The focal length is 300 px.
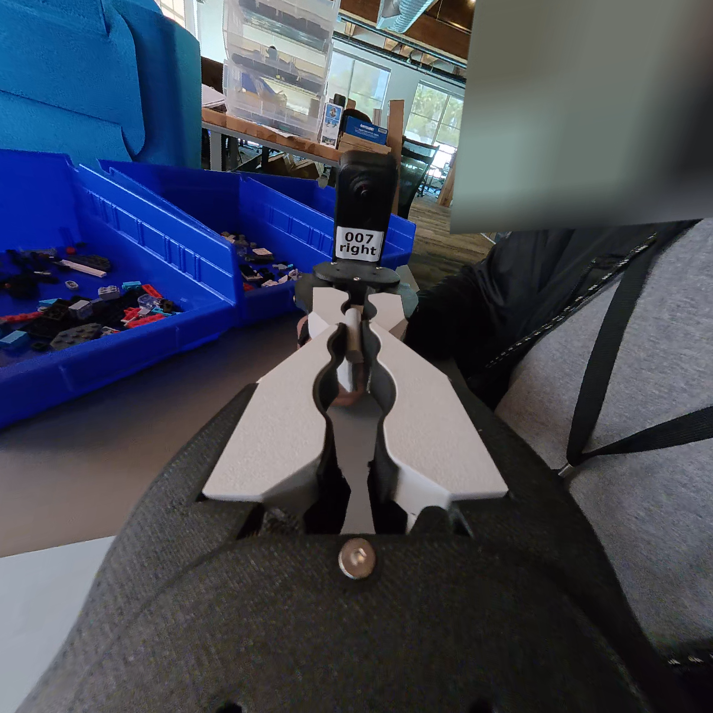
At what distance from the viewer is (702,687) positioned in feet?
0.485

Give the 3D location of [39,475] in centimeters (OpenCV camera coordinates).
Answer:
(-19.5, 7.3, 18.4)

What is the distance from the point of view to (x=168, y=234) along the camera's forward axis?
1.007 ft

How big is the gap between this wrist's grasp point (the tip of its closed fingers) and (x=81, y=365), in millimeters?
193

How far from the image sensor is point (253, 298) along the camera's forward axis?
1.046 ft

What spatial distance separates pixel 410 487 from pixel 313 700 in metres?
0.038

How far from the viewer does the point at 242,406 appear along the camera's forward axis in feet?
0.283

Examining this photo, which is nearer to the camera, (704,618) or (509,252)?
(704,618)

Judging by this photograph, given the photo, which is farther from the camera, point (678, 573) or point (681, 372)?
point (681, 372)

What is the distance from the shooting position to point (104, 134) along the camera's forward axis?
0.397 metres

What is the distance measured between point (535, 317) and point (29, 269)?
547 mm

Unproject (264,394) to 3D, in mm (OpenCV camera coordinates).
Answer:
(-28, 12, 90)

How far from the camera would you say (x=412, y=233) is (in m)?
0.591

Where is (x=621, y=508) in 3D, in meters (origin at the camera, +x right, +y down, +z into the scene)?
(0.170, 0.097, 0.191)

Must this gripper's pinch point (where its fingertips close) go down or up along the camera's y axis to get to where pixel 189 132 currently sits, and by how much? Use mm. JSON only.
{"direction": "up", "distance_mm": 340}

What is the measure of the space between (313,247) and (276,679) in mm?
494

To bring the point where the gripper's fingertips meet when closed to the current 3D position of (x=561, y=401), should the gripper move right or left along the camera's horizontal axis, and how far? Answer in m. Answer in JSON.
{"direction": "right", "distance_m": 0.174}

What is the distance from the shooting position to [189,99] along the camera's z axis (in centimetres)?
46.8

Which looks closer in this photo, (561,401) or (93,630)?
(93,630)

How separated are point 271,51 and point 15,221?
1.410 m

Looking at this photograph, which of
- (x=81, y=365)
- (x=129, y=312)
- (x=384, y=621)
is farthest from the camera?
(x=129, y=312)

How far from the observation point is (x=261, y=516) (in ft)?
0.202

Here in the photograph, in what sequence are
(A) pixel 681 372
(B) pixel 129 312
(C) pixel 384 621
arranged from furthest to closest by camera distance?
(B) pixel 129 312 → (A) pixel 681 372 → (C) pixel 384 621

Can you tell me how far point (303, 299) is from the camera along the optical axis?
0.199 m

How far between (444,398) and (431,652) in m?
0.057

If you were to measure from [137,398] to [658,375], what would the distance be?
0.375 meters

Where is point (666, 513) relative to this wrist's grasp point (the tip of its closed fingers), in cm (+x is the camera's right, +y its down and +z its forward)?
(17.4, 10.4, 1.6)
